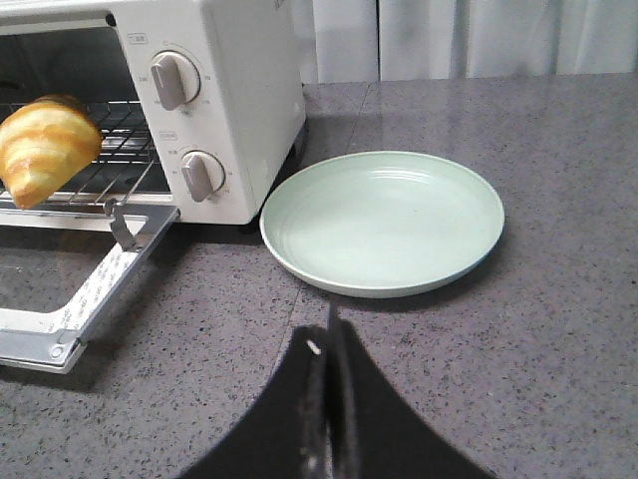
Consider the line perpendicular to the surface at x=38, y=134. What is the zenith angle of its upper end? Approx. 33°.
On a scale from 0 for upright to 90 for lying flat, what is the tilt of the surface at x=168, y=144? Approx. 2°.
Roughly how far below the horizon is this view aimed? Approx. 37°.
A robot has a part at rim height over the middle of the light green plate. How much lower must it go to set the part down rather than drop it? Approx. 2.4 cm.
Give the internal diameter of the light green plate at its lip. Approx. 18.8 cm.
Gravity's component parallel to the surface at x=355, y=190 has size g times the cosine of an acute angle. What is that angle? Approx. 78°.
